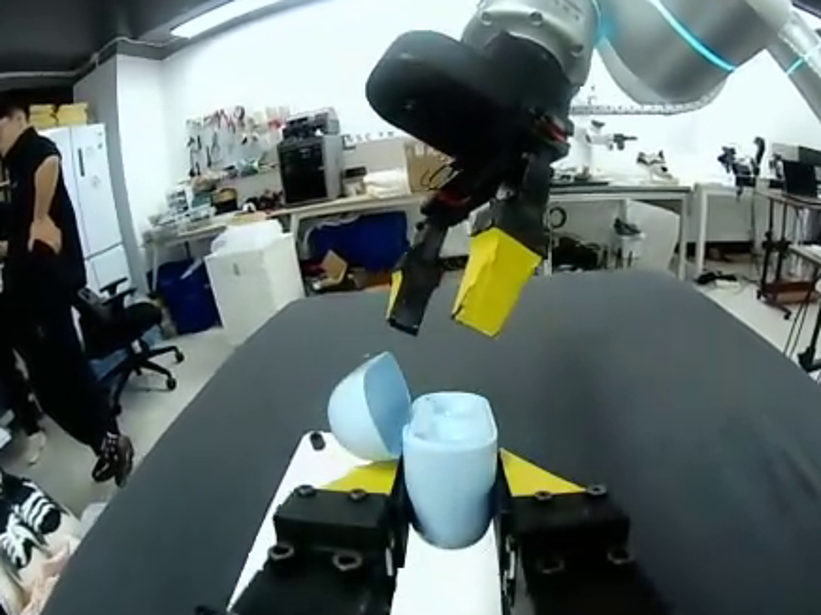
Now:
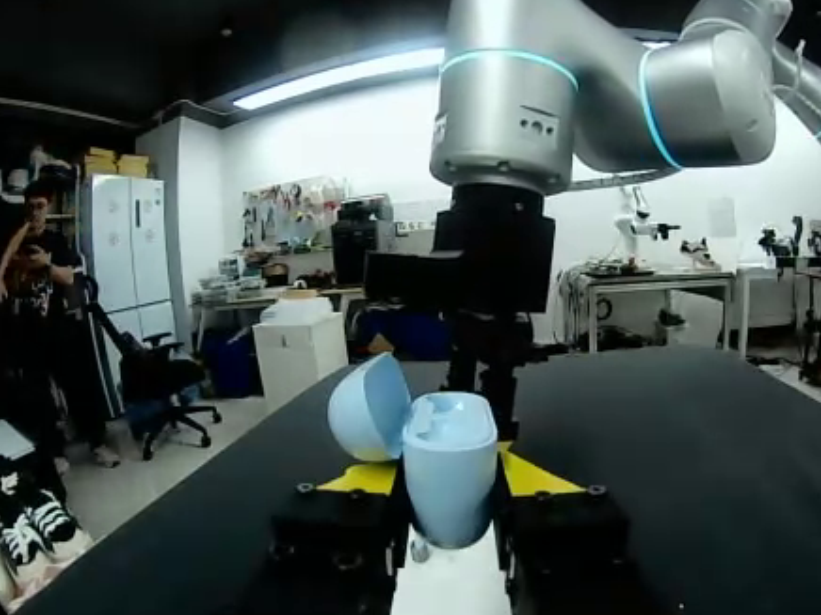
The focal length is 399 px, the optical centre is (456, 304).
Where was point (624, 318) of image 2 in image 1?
[578, 226]
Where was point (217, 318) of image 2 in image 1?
[170, 253]
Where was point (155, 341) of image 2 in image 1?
[111, 290]
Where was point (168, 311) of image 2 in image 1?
[121, 255]
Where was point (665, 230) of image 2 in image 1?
[621, 140]
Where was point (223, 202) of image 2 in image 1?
[166, 134]
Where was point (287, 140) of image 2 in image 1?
[228, 60]
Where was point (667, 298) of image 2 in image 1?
[622, 208]
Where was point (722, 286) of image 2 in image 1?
[679, 200]
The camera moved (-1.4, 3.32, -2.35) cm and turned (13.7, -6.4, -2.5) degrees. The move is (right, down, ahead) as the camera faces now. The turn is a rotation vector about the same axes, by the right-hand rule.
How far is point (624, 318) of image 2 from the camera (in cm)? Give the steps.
Same point in image 1: (578, 226)
Lens distortion: too large to triangulate
Depth ≈ 295.3 cm
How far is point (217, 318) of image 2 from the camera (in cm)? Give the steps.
Same point in image 1: (170, 253)
Lens distortion: too large to triangulate
Depth ≈ 319.7 cm
